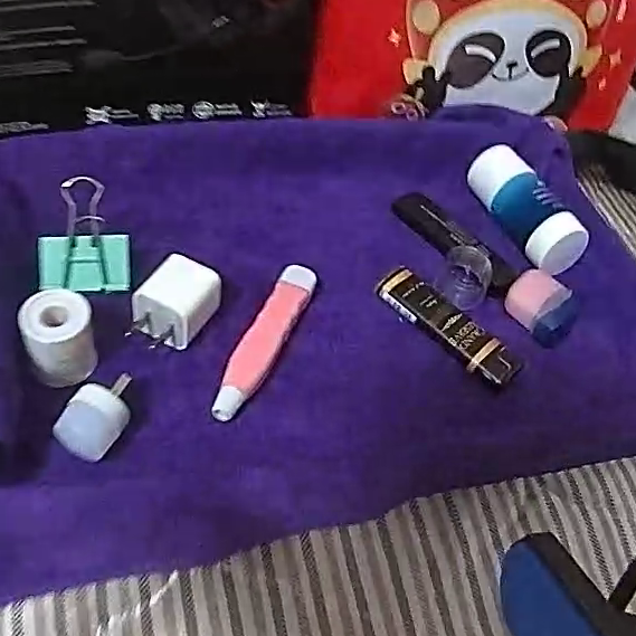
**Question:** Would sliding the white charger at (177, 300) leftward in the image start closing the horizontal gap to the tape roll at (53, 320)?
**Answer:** yes

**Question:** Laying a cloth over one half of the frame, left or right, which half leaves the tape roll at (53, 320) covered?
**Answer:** left

